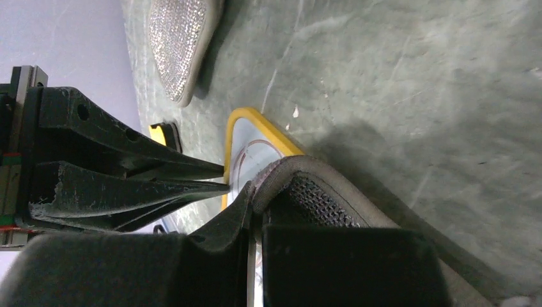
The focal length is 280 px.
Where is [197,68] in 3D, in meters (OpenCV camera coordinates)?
(-0.055, -0.058, 0.193)

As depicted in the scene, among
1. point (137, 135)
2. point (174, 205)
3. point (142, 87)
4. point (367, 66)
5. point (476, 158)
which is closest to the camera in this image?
point (476, 158)

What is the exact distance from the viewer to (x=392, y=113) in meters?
0.093

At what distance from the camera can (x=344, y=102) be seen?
0.108 meters

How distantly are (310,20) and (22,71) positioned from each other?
0.437 ft

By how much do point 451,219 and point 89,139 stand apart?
150 mm

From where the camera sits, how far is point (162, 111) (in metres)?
0.350

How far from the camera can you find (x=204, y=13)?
15.7cm

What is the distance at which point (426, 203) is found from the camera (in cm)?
9.0

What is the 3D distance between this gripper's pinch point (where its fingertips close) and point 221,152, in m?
0.084

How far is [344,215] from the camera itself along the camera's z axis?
0.316 ft

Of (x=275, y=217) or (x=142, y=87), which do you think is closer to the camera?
(x=275, y=217)

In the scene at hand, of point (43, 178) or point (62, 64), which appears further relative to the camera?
point (62, 64)

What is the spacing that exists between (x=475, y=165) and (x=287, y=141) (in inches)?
3.26

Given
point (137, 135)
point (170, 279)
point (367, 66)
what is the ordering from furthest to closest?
point (137, 135) > point (367, 66) > point (170, 279)

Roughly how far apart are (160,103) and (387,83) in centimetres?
31.7

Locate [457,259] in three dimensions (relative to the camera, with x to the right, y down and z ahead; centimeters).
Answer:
(5.7, 3.4, 8.6)

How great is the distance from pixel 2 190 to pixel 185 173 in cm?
9.2

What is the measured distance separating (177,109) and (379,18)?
0.810 ft

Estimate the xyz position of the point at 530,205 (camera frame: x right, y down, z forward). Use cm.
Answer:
(6.3, 1.3, 6.8)

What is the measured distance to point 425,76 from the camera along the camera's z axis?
8.1 centimetres

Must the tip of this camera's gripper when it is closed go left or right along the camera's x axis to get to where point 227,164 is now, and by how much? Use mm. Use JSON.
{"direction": "left", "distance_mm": 30}

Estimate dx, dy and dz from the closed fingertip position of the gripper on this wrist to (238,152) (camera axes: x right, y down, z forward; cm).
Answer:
(-1.9, -1.8, 3.6)

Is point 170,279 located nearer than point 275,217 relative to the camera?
Yes

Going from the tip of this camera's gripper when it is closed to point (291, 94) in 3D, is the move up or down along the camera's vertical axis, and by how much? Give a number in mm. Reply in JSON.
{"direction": "up", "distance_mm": 46}

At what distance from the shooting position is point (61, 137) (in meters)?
0.123

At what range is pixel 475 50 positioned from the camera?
70mm
